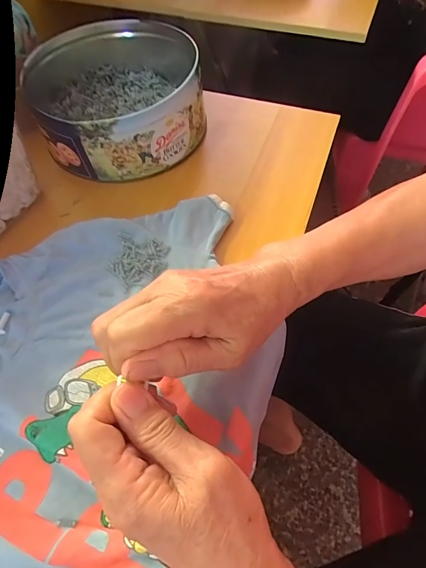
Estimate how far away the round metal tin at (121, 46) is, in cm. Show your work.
Endpoints: (24, 100), (203, 101)
Real size ≈ 20.4 cm
Size in the image = √((203 − 24)² + (101 − 100)²) = 179 px
Focal length ≈ 350 px
Depth = focal length × real size ÷ size in the image = 350 × 20.4 ÷ 179 = 39.9 cm
